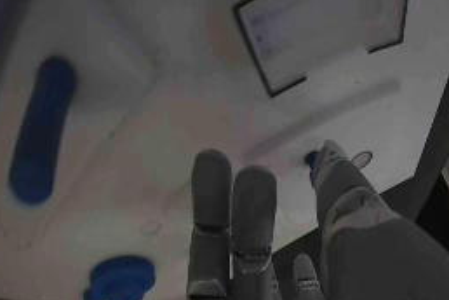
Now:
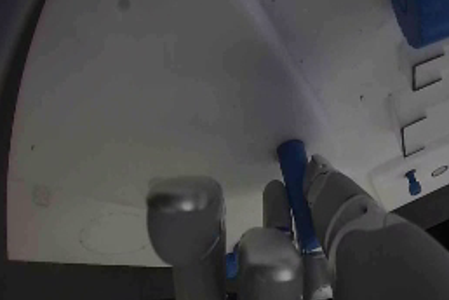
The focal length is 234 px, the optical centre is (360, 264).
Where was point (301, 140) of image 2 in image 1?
[73, 57]
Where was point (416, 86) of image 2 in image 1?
out of view
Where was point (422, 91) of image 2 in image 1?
out of view
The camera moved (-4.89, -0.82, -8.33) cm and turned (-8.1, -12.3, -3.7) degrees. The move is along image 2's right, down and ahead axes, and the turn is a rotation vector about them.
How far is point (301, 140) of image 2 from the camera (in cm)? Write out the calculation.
In image 1: (73, 57)
Lens distortion: too large to triangulate
Estimated depth: about 12.1 cm
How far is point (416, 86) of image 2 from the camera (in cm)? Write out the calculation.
In image 1: out of view, so can't triangulate
Estimated depth: about 11.4 cm
